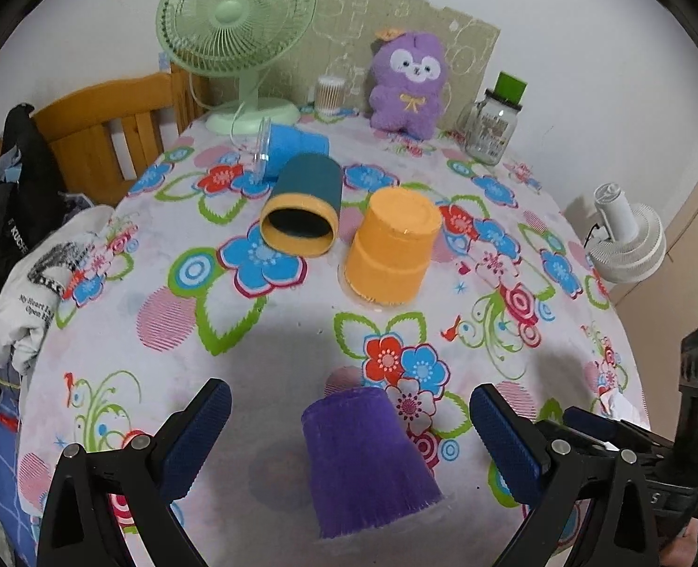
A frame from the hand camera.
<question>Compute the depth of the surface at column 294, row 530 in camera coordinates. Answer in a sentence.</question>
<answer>The distance from the camera to the surface at column 294, row 530 is 124 mm.</answer>
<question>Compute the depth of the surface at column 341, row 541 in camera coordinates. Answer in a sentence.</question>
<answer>The distance from the camera to the surface at column 341, row 541 is 123 mm.</answer>
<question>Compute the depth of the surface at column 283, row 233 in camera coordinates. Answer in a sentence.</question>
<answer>The distance from the camera to the surface at column 283, row 233 is 261 mm.</answer>
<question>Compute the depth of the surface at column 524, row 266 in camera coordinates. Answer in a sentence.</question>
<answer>The distance from the camera to the surface at column 524, row 266 is 301 mm.</answer>
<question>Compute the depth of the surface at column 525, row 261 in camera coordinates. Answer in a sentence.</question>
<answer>The distance from the camera to the surface at column 525, row 261 is 307 mm.</answer>
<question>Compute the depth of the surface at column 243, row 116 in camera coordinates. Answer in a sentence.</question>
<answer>The distance from the camera to the surface at column 243, row 116 is 404 mm.</answer>
